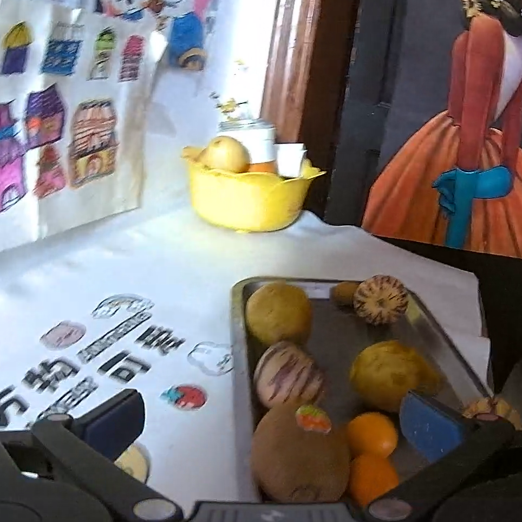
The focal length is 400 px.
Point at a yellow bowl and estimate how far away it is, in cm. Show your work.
Position in the image: (248, 200)
Endpoints: (189, 186), (304, 199)
Apparent span = sqrt((304 - 189)^2 + (199 - 186)^2) = 116 px
Real span ≈ 16.7 cm
Depth = focal length * real span / apparent span = 400 * 16.7 / 116 = 57.6 cm
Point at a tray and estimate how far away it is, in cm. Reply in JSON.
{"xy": [339, 334], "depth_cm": 37.1}
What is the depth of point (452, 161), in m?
0.878
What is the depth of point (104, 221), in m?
0.493
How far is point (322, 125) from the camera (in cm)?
74.8
